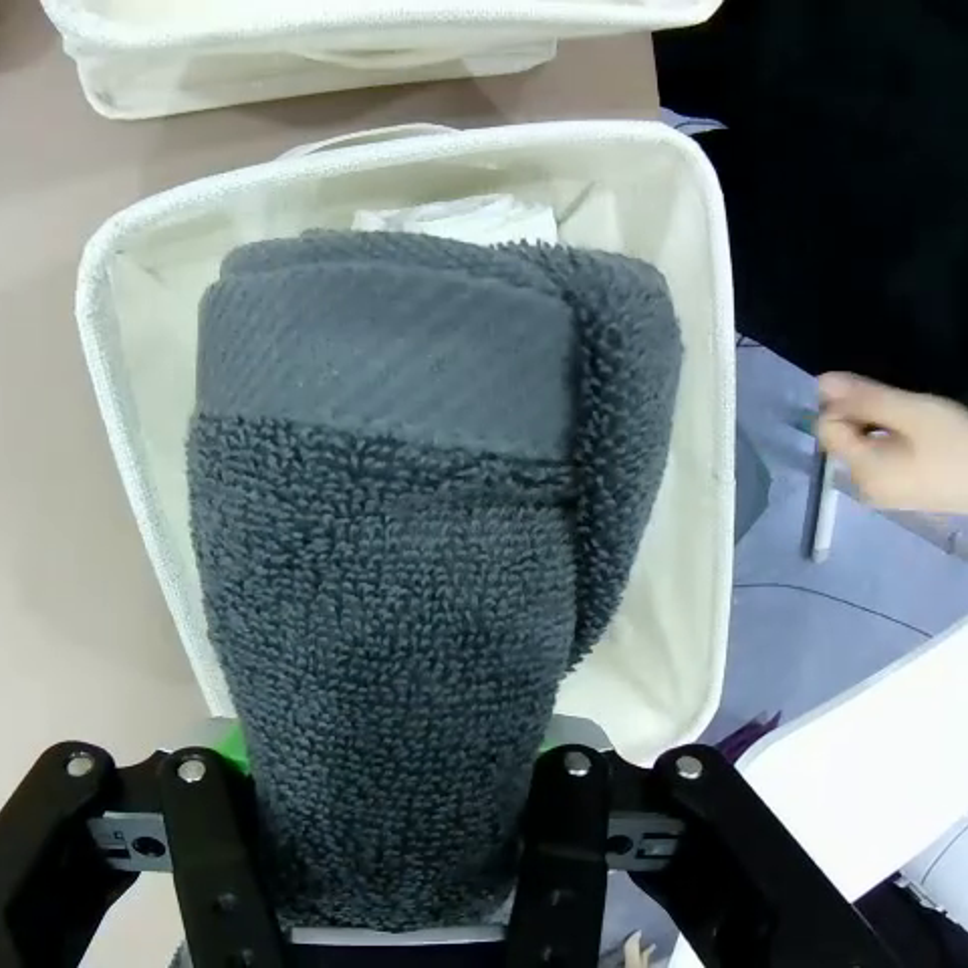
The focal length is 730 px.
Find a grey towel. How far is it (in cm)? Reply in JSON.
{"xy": [428, 434], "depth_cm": 8.3}
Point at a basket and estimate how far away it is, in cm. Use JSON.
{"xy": [630, 186], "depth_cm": 27.1}
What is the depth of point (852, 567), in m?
1.750
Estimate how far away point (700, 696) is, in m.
0.320
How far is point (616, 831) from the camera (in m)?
0.098
